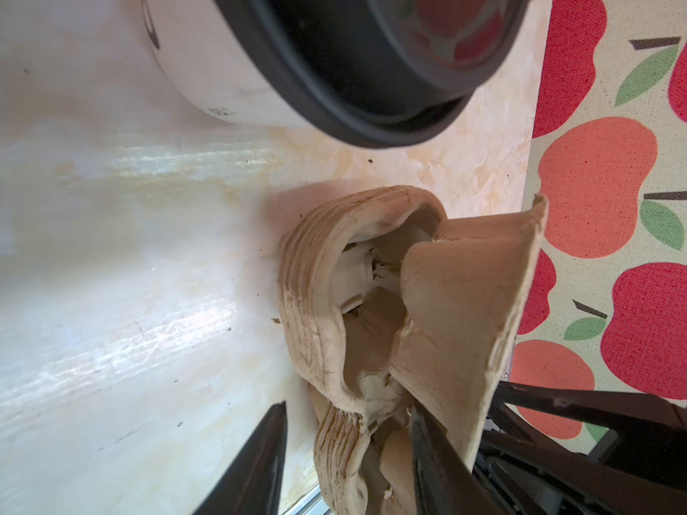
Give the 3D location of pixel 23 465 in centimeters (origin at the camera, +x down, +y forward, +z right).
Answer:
(8.2, 12.5, -13.4)

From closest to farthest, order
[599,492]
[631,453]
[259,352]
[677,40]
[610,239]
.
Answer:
[599,492], [631,453], [259,352], [677,40], [610,239]

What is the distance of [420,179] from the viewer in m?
0.26

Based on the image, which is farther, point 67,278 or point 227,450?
point 227,450

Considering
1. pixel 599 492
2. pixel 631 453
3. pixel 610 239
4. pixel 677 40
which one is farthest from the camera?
pixel 610 239

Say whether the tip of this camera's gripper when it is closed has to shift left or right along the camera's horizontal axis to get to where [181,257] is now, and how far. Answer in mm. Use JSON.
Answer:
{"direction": "left", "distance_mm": 82}

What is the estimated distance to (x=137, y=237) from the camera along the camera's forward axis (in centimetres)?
13.2

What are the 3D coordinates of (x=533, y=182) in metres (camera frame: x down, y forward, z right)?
(-0.117, 0.467, 0.314)

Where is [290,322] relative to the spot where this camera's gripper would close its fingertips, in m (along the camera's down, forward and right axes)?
(-0.019, 0.044, -0.027)

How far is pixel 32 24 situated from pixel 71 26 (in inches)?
0.41

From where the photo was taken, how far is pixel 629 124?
36.8 cm

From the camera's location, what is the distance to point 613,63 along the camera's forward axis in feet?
1.20

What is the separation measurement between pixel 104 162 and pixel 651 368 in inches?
25.61

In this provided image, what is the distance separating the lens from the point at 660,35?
0.33m

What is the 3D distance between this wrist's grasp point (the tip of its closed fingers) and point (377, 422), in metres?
0.07

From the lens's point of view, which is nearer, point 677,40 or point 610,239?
point 677,40

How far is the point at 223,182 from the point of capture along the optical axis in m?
0.15

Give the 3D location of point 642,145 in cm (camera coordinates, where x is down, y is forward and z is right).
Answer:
(-13.6, 36.4, 38.8)

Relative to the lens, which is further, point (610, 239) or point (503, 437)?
point (610, 239)

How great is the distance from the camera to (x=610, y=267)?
1.374ft

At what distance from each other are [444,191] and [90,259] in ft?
0.88

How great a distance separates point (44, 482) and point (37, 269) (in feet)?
0.30

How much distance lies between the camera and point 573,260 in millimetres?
453

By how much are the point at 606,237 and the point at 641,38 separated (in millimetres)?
236

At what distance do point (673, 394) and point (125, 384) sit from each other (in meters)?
0.65

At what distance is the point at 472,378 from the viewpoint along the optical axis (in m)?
0.09

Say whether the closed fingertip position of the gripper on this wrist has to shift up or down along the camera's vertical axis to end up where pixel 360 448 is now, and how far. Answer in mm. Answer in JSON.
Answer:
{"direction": "down", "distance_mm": 45}
